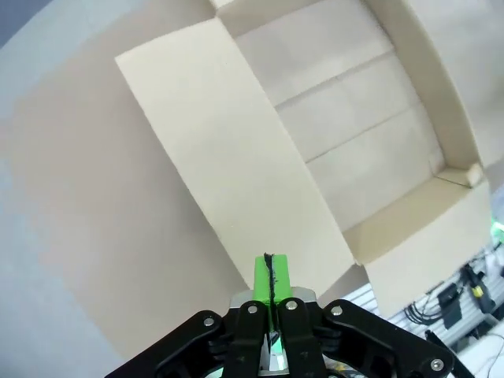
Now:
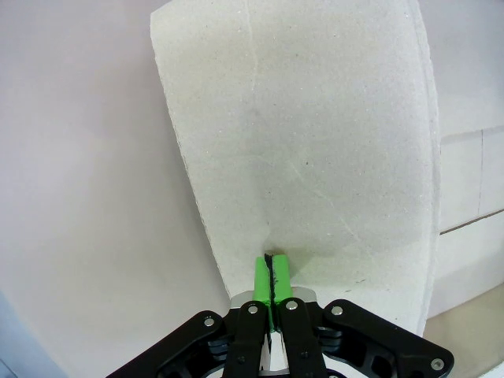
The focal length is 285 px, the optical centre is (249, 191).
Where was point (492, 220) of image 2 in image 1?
[374, 129]
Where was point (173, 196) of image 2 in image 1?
[172, 169]
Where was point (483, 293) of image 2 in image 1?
[408, 186]
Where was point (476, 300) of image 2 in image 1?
[405, 192]
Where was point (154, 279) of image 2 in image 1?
[172, 227]
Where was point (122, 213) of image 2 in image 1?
[147, 188]
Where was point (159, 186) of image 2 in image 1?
[164, 166]
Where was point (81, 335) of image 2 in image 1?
[130, 302]
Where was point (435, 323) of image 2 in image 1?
[373, 215]
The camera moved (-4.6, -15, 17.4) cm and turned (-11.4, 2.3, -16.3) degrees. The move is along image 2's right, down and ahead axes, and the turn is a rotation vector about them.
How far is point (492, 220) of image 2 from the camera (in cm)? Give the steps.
Match in image 1: (374, 129)
Lens distortion: too large to triangulate
Depth ≈ 22.1 cm
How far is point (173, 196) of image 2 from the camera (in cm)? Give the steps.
Match in image 1: (172, 169)
Lens distortion: small
Corrected for the turn = (172, 169) rotated by (11.4, -2.3, 16.3) degrees = (174, 86)
Parallax in y = 86 − 196 = -110 px
Pixels from centre = 86 − 191 = -105 px
Depth = (focal length × move down − pixels from centre × move ahead) ÷ parallax = (285 × (-15) − (-105) × 17.4) ÷ (-110) = (-4275 − (-1827)) ÷ (-110) = -2448 ÷ (-110) = 22.3 cm
